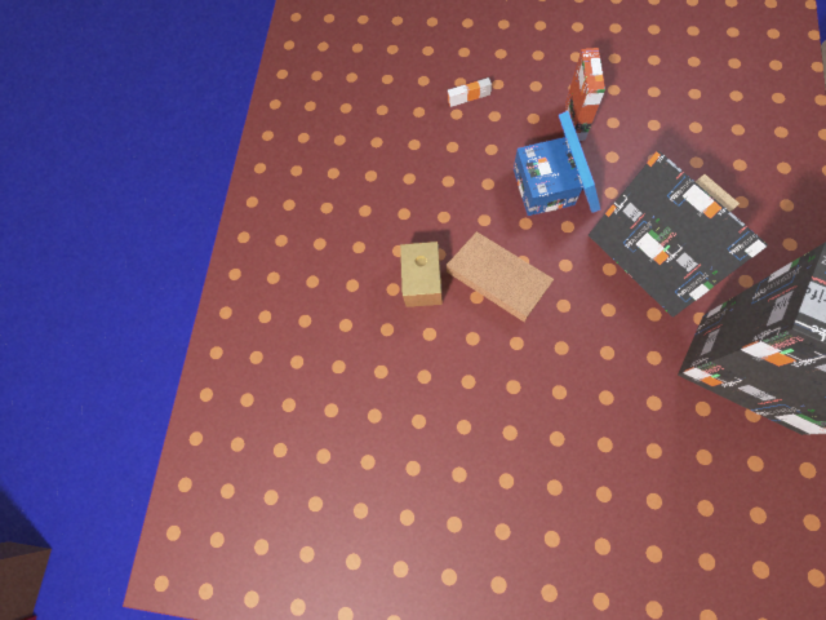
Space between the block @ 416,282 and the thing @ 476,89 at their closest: 25.3cm
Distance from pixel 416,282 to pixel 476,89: 33.5cm
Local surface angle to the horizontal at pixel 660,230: 66°
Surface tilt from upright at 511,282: 71°
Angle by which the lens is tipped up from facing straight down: 17°
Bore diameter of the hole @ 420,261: 1.6cm
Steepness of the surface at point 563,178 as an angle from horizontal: 0°
